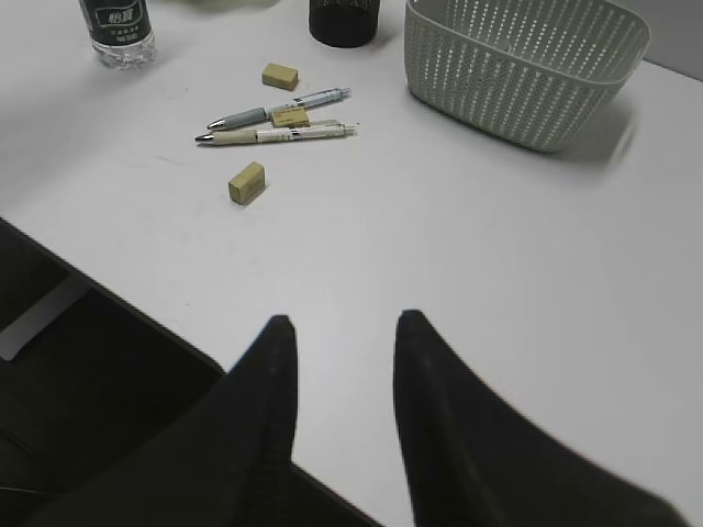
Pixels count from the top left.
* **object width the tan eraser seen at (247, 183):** 3.4cm.
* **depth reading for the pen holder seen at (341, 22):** 57.4cm.
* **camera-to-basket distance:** 44.7cm.
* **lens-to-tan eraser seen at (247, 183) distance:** 43.4cm.
